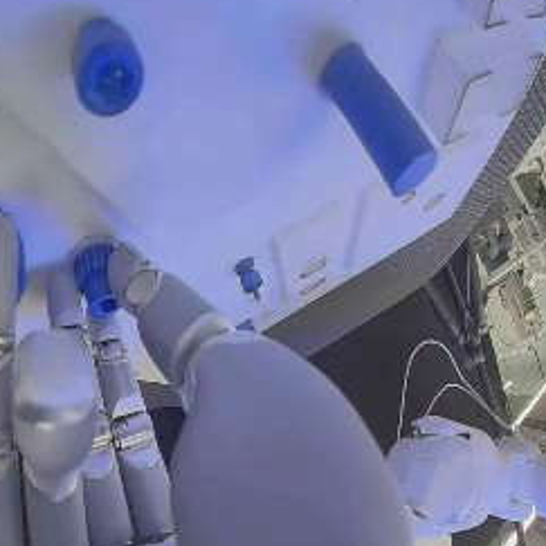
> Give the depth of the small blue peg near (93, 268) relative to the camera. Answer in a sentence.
The distance from the camera to the small blue peg near (93, 268) is 10.8 cm.
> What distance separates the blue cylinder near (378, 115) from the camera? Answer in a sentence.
From the lens, the blue cylinder near (378, 115) is about 8.5 cm away.
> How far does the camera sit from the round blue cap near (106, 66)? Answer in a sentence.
The camera's distance to the round blue cap near (106, 66) comes out to 4.6 cm.
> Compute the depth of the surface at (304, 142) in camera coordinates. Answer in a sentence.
The surface at (304, 142) lies at roughly 11.6 cm from the camera.
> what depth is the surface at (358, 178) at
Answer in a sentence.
The range from the camera to the surface at (358, 178) is 18.6 cm.
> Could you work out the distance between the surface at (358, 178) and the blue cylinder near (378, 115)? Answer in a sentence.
A string stretched from the surface at (358, 178) to the blue cylinder near (378, 115) would measure 10.4 cm.
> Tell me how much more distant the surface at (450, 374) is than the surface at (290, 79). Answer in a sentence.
From the viewpoint, the surface at (450, 374) is farther than the surface at (290, 79) by approximately 70.2 cm.
